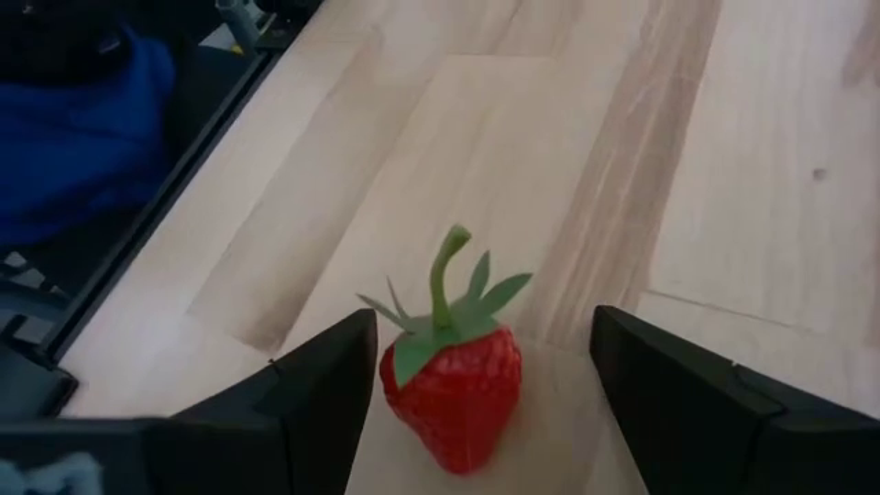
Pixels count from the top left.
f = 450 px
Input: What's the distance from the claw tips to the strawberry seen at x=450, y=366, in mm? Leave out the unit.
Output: 24
